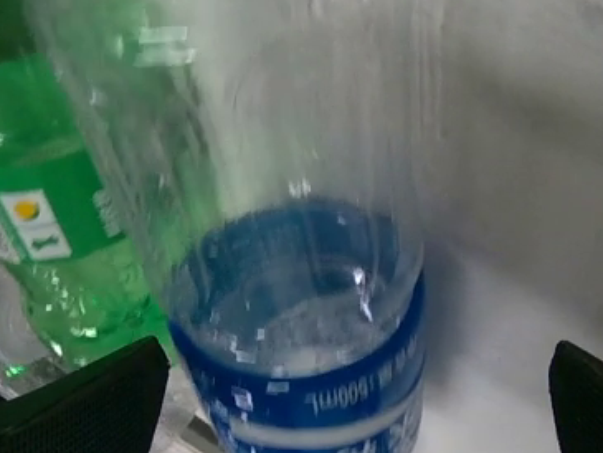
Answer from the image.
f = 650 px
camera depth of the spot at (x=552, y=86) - 12.2 cm
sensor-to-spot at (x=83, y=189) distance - 17.5 cm
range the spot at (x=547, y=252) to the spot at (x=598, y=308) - 1.9 cm
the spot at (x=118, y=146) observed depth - 16.7 cm
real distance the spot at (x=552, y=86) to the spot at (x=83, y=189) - 11.8 cm
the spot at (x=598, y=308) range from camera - 14.7 cm
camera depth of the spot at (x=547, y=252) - 14.7 cm
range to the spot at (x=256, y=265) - 15.6 cm
